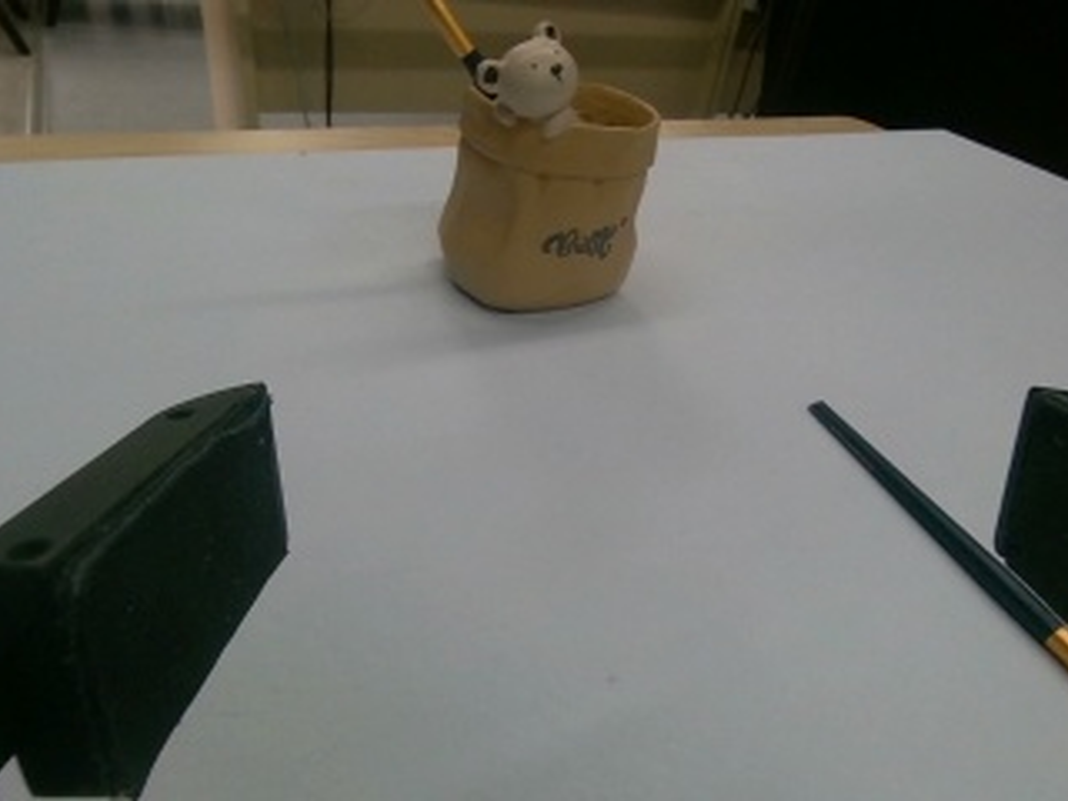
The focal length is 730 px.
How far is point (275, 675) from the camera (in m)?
0.159
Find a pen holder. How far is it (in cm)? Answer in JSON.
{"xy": [535, 231], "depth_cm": 27.4}
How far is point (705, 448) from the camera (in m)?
0.246
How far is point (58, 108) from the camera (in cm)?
225.2
